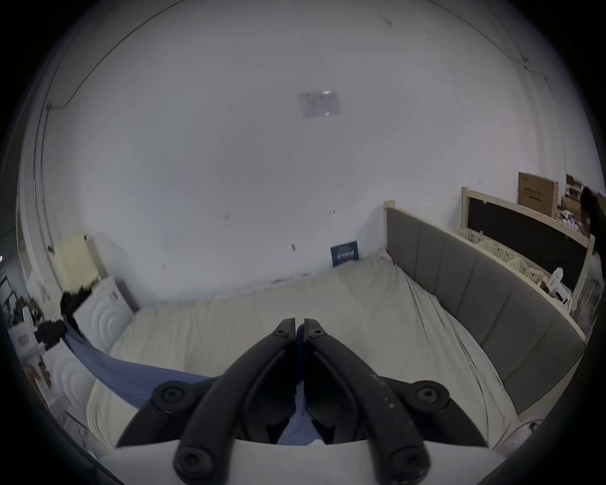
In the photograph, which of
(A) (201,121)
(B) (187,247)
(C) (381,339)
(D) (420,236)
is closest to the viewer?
(C) (381,339)

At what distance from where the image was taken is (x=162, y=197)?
2.904ft

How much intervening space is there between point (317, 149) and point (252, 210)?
19.38 inches

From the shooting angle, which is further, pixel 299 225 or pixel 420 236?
pixel 299 225

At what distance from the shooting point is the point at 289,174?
3.048 ft

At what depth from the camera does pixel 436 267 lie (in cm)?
56.5

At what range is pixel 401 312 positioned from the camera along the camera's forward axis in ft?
1.996

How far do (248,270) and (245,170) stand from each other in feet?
2.004

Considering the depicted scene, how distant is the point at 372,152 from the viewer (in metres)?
0.914

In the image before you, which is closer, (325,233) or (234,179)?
(234,179)

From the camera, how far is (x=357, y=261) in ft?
3.573

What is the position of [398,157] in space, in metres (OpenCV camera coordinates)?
(0.594, -0.532, 0.931)

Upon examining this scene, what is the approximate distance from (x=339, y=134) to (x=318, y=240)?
630 millimetres

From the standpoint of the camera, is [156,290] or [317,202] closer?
[317,202]

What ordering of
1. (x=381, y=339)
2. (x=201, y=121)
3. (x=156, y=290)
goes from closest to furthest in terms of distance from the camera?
(x=381, y=339), (x=201, y=121), (x=156, y=290)

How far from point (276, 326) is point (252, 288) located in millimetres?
410

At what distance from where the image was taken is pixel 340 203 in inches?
39.77

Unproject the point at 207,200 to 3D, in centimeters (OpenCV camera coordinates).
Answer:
(-55.6, -25.1, 93.0)

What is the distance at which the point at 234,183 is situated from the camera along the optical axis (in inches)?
36.05

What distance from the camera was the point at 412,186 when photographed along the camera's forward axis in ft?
3.288

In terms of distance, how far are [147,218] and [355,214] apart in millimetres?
1384

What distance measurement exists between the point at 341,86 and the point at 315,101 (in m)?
0.195

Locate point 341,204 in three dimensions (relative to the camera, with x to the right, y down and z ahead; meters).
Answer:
(0.226, -0.223, 1.014)
